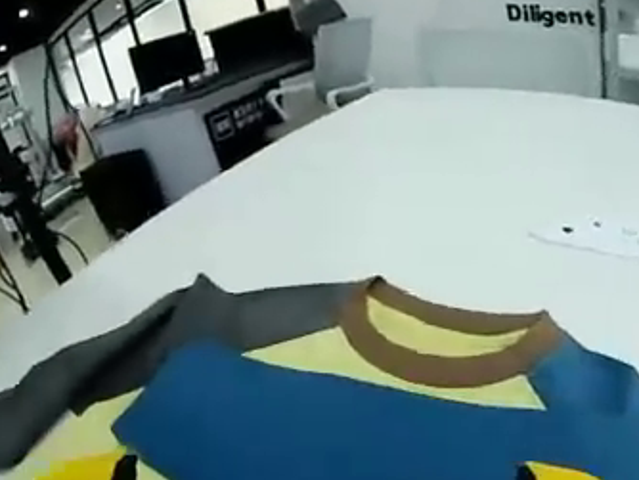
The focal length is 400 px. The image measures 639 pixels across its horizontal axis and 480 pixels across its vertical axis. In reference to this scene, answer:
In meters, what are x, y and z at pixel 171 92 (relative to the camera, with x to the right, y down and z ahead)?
(-0.983, -1.010, 2.465)

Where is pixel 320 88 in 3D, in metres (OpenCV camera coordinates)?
(0.007, -0.846, 2.146)

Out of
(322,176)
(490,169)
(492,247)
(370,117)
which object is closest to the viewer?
(492,247)

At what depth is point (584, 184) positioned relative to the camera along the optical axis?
1.187ft

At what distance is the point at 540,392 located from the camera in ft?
0.571

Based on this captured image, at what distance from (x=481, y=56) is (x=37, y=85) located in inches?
242.00

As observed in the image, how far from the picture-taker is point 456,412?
0.178 m

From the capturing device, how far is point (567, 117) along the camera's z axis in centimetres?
56.8

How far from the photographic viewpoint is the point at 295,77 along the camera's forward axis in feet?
7.389

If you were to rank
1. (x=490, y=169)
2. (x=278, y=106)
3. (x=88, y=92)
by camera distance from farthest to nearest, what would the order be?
(x=88, y=92)
(x=278, y=106)
(x=490, y=169)

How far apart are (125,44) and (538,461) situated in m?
5.531

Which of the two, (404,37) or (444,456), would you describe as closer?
(444,456)

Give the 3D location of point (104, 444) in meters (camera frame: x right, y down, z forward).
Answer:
(-0.134, 0.123, 0.200)

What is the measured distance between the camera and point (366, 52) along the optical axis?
6.134 ft

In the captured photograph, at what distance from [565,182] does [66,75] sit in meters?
6.798

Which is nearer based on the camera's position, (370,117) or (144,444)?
(144,444)

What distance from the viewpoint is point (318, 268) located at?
323 millimetres

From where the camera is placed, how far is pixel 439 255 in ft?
0.998

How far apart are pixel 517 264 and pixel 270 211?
0.265 meters

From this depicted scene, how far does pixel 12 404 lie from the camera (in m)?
0.243

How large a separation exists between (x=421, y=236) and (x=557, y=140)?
1.033 feet

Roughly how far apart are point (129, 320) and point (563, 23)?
99.21 inches
